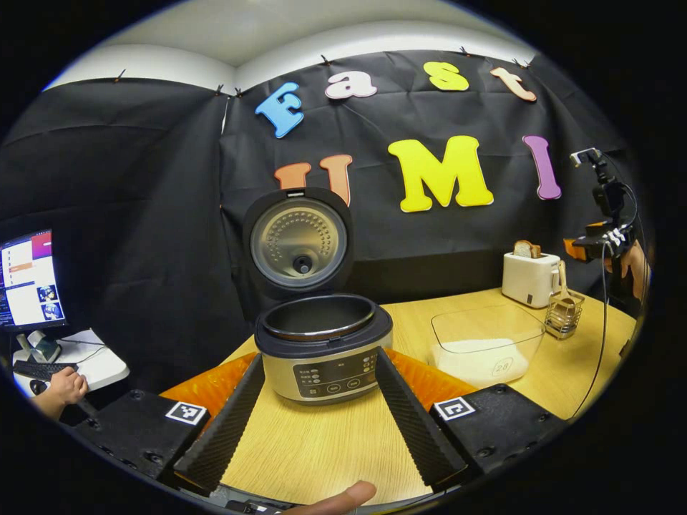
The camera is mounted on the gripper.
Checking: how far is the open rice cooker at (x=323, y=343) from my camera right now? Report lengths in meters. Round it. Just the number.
0.27
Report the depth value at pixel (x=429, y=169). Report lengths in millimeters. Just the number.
657
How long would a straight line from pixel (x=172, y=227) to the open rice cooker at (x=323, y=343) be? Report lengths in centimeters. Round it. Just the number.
81
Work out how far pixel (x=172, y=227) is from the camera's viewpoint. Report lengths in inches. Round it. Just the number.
27
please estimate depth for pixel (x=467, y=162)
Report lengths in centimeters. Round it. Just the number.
61
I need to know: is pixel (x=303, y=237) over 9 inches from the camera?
Yes.
